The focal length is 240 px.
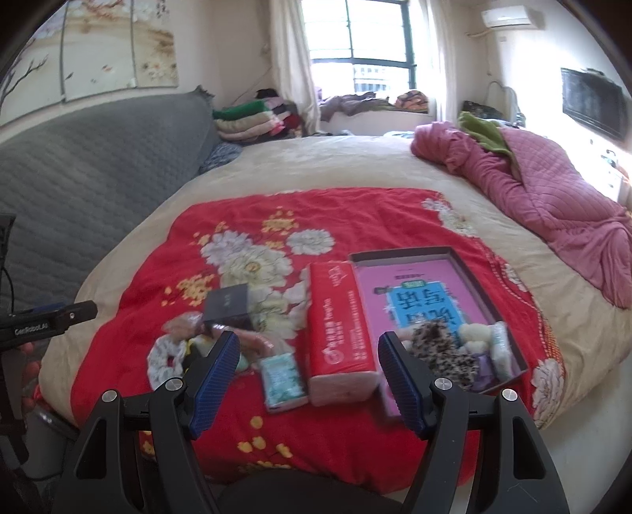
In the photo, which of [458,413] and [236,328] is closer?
[458,413]

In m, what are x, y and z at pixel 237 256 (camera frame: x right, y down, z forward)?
(-0.169, -0.032, 0.539)

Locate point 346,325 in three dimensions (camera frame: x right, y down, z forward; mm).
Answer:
(40, 62, 269)

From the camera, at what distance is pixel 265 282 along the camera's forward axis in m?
0.461

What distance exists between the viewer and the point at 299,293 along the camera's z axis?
1.395 feet

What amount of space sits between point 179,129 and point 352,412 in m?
1.561

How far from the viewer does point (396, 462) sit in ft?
0.671

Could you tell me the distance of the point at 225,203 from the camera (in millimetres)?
738

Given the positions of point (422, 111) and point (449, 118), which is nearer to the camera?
point (449, 118)

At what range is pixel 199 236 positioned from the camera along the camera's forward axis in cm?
63.0

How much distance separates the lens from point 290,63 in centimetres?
191.1

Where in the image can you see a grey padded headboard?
(87, 174)

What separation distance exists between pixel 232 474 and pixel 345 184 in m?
0.866

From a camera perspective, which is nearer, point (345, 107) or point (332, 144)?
point (332, 144)

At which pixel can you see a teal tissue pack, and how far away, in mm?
(283, 376), 279 mm

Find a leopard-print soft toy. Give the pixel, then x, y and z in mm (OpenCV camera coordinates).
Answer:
(439, 348), at (154, 94, 255)

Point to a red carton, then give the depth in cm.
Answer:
[340,320], 27.4 cm

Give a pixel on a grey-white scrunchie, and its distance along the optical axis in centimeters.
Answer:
[164, 358], 32.5 centimeters

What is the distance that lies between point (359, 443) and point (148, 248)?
72.6 cm

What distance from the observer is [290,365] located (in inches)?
11.66

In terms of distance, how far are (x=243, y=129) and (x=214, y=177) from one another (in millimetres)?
888

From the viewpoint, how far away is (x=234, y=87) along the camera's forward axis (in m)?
2.124

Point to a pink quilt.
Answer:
[545, 198]
